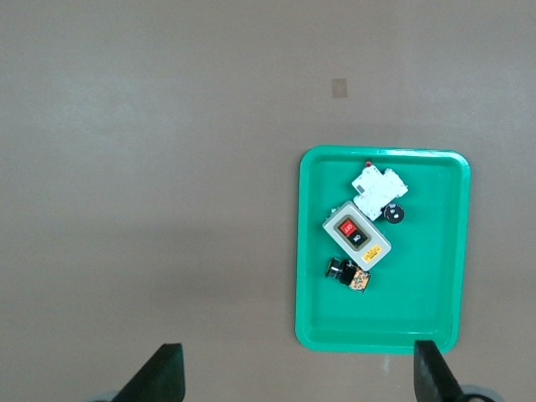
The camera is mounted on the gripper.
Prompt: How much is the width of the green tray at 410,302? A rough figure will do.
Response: Approx. 26 cm.

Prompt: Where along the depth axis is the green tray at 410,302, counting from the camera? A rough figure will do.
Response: Approx. 65 cm.

